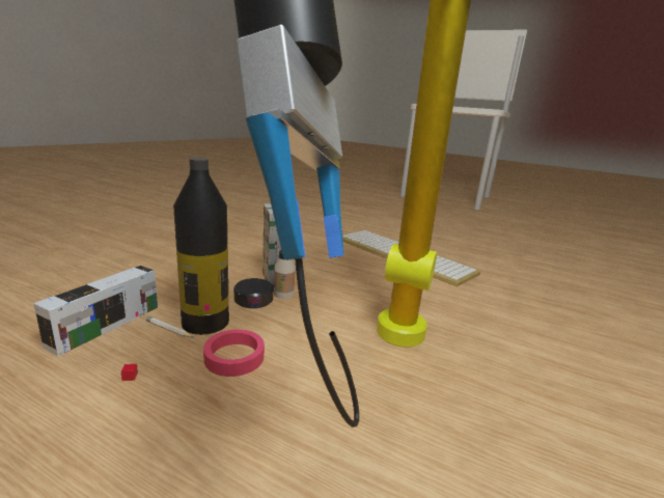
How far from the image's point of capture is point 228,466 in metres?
0.45

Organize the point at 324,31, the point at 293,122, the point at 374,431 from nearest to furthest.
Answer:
the point at 293,122 → the point at 324,31 → the point at 374,431

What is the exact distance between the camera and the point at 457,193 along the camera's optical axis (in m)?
2.23

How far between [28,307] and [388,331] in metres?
0.69

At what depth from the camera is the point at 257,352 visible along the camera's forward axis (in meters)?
0.63

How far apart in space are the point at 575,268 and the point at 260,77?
4.153 feet

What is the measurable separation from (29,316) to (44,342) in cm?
13.3

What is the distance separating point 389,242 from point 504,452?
0.79 meters

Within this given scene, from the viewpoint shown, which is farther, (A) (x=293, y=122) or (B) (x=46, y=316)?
(B) (x=46, y=316)

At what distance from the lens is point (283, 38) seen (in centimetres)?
21.8

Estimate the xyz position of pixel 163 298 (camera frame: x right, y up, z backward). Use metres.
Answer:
(-0.360, -0.105, -0.817)

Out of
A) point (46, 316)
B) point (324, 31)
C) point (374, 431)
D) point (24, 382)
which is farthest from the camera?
point (46, 316)

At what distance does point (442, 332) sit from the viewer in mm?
774

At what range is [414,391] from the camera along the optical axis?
60.1 cm

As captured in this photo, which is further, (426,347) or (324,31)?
(426,347)

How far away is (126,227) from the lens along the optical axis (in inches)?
48.14

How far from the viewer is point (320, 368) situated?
0.24m

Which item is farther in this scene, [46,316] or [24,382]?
[46,316]

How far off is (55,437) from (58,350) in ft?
0.60

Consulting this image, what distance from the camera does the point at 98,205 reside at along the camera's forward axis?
4.684ft

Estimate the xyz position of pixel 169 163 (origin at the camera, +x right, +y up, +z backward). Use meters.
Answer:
(-1.038, 0.547, -2.446)

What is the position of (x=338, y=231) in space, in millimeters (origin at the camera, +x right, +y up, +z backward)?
(6, 14, -315)

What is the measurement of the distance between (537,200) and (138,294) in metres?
2.18
